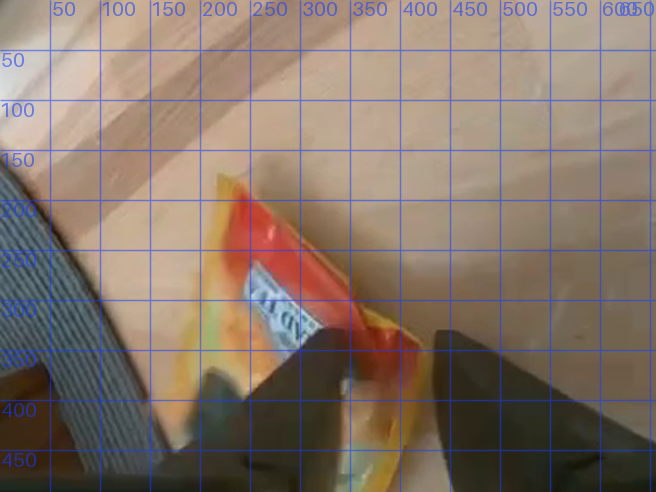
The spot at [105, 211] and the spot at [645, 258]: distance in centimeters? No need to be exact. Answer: 14 centimeters.
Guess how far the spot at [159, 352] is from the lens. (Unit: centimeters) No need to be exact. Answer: 17 centimeters.
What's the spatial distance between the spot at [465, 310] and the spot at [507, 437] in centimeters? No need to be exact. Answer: 3 centimeters.
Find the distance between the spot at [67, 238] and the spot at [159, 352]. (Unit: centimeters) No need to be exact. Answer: 5 centimeters.
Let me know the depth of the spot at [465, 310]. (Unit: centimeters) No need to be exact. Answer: 11 centimeters.
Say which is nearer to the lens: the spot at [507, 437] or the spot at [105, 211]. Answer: The spot at [507, 437].
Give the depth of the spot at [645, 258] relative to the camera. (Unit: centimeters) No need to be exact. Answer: 9 centimeters.
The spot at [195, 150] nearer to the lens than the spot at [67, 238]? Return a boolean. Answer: True
